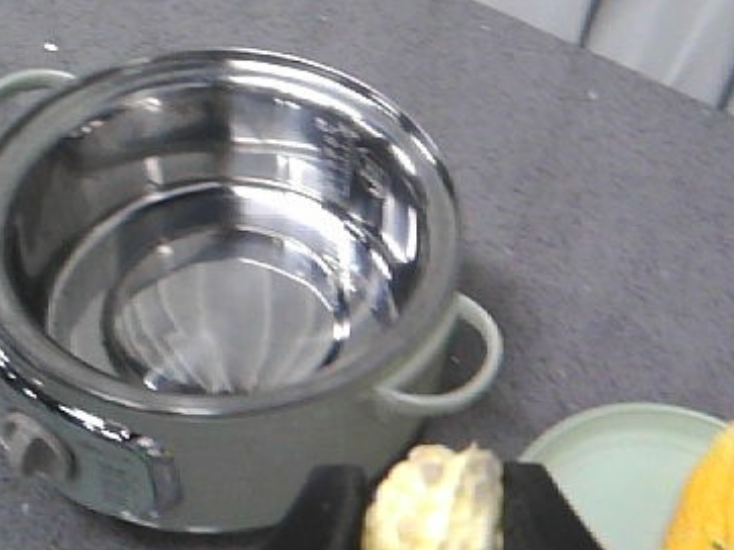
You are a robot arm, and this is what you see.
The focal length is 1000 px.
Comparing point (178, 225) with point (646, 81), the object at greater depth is point (646, 81).
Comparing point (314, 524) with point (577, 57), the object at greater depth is point (577, 57).
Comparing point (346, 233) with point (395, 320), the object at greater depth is point (346, 233).
